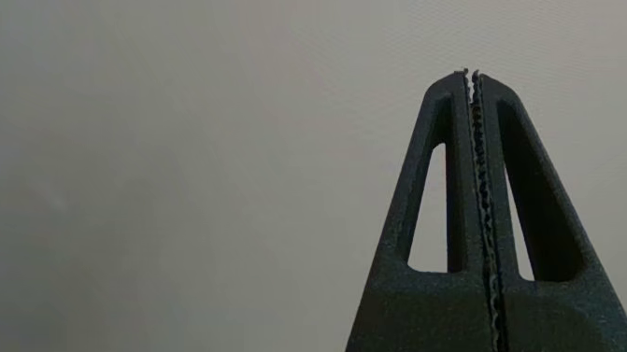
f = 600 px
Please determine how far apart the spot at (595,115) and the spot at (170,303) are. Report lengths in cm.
51.4cm or so.
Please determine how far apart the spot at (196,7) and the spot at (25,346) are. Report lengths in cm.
57.8cm or so.
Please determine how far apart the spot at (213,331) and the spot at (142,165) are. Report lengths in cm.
27.8cm or so.
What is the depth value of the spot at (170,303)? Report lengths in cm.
Roughly 73.7cm from the viewpoint.
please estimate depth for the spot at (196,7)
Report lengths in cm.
About 45.4cm.
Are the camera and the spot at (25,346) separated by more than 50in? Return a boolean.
false
